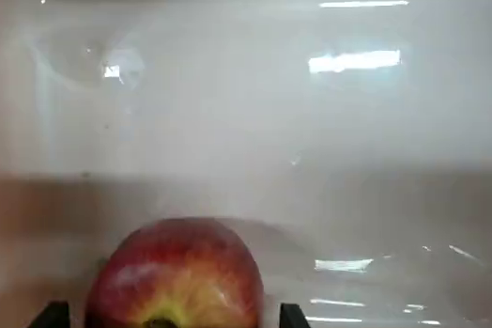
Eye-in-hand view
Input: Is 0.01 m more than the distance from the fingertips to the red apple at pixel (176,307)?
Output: No
